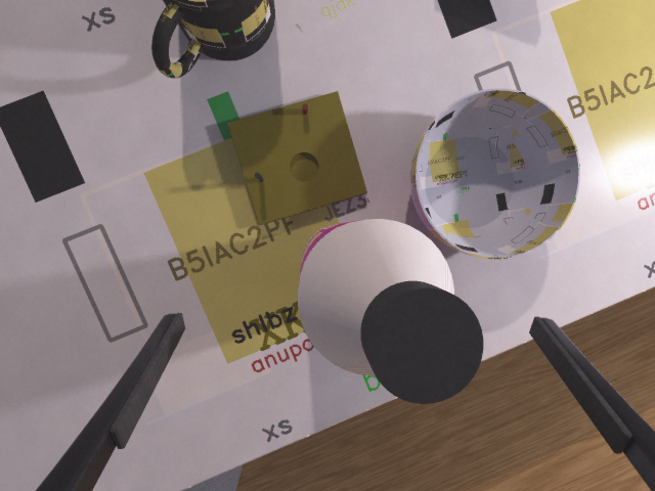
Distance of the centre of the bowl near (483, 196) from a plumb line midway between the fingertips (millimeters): 138
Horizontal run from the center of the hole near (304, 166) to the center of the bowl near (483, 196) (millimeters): 138
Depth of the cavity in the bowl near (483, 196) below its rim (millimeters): 47
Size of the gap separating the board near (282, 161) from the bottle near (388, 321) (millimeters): 16
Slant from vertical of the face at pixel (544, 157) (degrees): 24
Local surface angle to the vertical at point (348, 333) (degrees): 26
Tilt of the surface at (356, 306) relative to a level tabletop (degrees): 64
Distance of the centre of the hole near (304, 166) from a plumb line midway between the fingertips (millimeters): 79
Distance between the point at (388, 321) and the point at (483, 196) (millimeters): 252
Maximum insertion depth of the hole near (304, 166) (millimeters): 4
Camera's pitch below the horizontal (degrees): 86
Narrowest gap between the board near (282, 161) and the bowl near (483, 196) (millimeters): 34
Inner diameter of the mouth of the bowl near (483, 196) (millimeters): 117
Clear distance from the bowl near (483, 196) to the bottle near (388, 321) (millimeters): 32
